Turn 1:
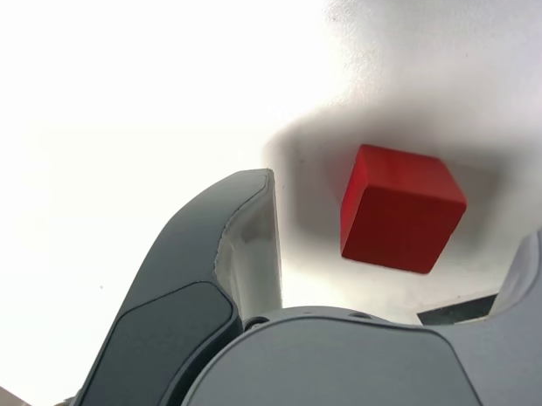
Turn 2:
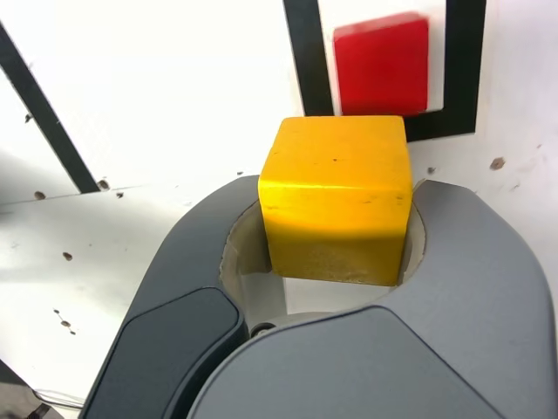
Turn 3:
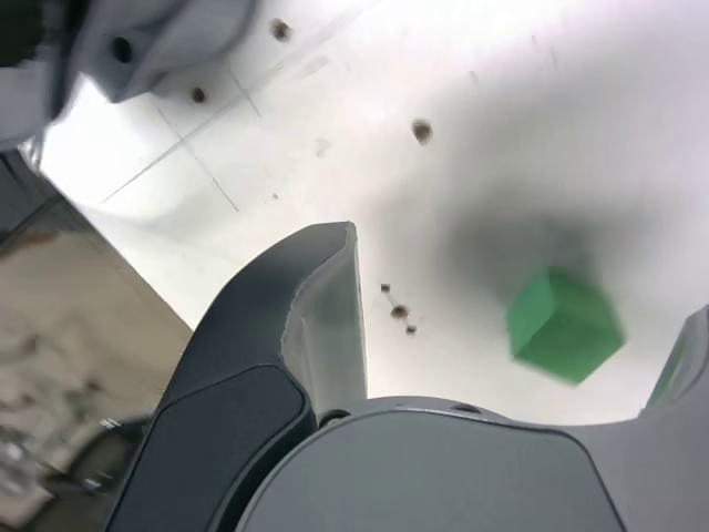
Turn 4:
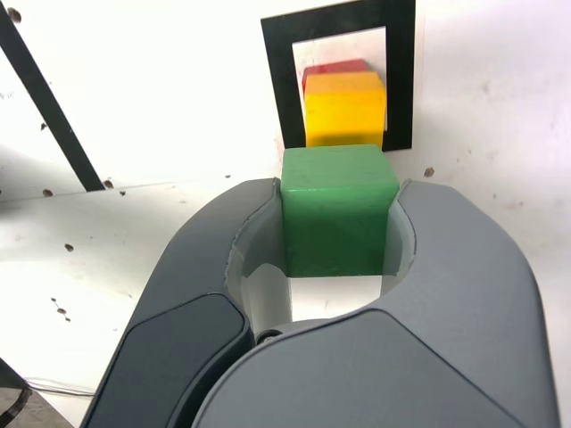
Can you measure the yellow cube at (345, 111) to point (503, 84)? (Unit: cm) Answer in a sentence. That's roughly 14.3 centimeters.
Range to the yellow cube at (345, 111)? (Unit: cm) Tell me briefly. 17.0 centimeters from the camera.
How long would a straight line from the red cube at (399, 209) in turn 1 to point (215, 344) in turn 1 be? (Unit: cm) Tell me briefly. Around 9.4 centimeters, point to point.
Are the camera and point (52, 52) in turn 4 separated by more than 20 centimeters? yes
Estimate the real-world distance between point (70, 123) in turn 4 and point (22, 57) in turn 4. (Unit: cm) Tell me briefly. About 5.3 centimeters.
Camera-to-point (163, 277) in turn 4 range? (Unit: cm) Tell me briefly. Roughly 8.2 centimeters.
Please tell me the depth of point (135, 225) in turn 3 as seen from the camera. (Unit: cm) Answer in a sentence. It's 28.9 centimeters away.
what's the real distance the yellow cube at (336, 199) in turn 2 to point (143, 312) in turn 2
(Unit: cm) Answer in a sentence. It comes to 5.4 centimeters.
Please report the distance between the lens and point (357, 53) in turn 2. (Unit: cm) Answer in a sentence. I'd estimate 17.4 centimeters.
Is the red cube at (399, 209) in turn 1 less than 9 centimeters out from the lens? no
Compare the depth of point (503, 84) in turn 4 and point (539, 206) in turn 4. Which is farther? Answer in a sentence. That's point (539, 206) in turn 4.
